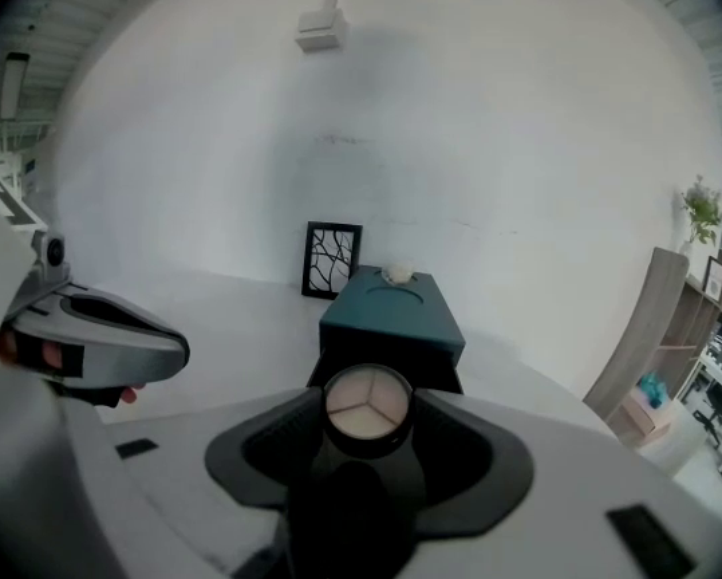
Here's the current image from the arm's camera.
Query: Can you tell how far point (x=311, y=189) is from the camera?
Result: About 377 mm
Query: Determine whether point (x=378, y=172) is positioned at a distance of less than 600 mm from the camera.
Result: Yes
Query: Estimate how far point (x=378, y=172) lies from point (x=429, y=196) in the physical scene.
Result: About 106 mm
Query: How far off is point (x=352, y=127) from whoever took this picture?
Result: About 325 mm
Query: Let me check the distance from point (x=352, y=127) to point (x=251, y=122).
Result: About 236 mm
